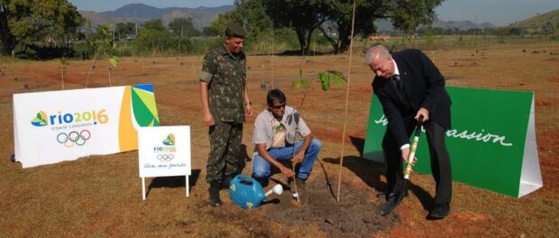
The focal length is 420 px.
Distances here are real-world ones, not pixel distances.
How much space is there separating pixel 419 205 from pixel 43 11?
3855 centimetres

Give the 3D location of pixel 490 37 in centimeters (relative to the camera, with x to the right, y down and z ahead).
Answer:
(3124, -1211, 6272)

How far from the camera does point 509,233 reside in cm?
411

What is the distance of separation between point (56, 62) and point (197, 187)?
31.8m

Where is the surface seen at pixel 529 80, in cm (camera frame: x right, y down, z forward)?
(928, -142, 1568)

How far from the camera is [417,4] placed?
36.6 meters

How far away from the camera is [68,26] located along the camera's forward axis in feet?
126

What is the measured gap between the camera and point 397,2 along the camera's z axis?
37906 mm

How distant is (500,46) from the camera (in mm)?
48719

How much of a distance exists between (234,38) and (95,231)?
8.06 feet

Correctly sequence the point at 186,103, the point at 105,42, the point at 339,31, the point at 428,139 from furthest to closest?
1. the point at 339,31
2. the point at 186,103
3. the point at 105,42
4. the point at 428,139

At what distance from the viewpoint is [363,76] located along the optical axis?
63.4 ft

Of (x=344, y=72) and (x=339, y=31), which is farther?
(x=339, y=31)

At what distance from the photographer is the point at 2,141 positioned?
8141mm

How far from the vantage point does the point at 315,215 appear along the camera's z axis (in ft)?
14.7

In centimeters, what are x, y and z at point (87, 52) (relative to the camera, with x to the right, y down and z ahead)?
(-1833, -634, 4044)

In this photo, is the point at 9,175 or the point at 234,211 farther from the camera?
the point at 9,175

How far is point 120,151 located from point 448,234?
5.39 meters

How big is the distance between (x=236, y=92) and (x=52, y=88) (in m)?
14.6

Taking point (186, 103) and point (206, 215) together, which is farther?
point (186, 103)

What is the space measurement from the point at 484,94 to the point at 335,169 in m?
2.19

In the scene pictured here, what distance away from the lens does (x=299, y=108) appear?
37.0ft

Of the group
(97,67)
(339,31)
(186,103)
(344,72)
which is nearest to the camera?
(186,103)
